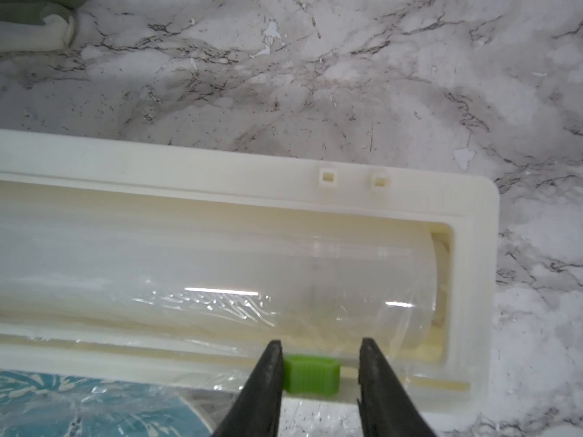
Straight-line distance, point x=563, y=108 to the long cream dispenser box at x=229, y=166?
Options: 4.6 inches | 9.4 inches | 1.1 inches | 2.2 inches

9.4 inches

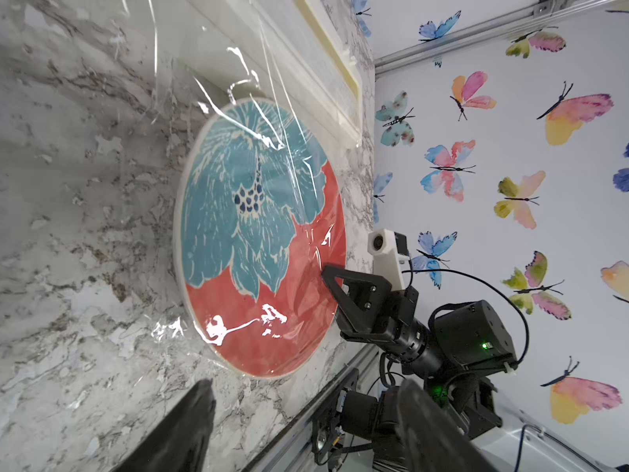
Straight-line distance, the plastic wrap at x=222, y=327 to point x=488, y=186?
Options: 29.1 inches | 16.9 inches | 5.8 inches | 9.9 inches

29.1 inches

